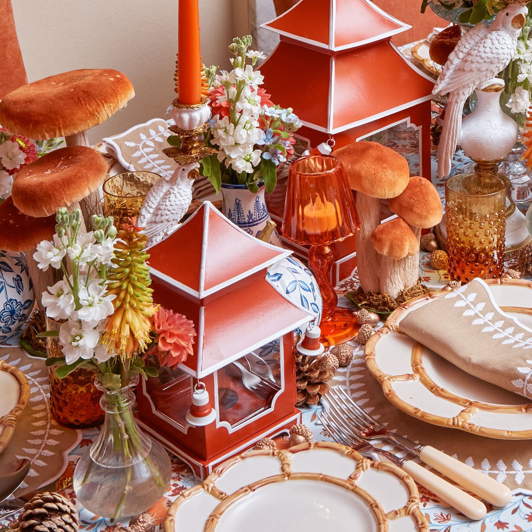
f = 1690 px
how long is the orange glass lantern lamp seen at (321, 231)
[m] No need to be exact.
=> 0.2
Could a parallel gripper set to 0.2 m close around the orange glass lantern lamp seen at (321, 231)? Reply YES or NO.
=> YES
